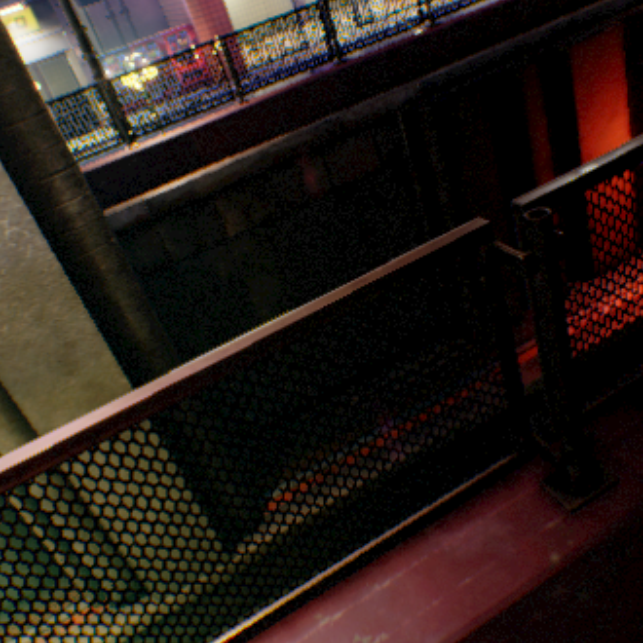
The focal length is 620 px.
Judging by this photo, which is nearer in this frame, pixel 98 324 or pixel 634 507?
pixel 634 507

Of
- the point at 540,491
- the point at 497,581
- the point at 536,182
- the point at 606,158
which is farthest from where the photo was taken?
the point at 536,182

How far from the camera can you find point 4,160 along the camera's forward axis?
841 cm

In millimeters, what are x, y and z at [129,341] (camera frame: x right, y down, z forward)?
(-3059, 287, 10155)

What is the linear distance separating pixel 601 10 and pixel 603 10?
2.4 inches

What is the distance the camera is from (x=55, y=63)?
22033mm

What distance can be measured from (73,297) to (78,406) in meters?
1.81

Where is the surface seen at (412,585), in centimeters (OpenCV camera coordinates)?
(37, 104, 254)

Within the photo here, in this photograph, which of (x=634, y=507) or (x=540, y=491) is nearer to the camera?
(x=634, y=507)

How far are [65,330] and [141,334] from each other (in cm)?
124

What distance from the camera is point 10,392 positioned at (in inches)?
368

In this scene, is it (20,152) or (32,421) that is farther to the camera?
(32,421)

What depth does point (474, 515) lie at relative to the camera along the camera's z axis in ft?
8.89

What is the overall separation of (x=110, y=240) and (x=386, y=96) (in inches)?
252

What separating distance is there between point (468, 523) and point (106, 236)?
8.06m

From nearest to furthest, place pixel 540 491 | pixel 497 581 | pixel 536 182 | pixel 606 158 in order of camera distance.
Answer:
pixel 606 158, pixel 497 581, pixel 540 491, pixel 536 182

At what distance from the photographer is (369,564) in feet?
8.81

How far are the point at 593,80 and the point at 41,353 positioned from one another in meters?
12.5

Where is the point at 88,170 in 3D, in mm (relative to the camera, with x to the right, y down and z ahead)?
(-4202, -2779, 11311)

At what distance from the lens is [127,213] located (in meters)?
11.4

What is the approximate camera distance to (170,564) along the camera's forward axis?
11.8 meters

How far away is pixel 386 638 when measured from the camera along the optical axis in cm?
240

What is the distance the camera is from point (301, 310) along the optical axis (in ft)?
6.73
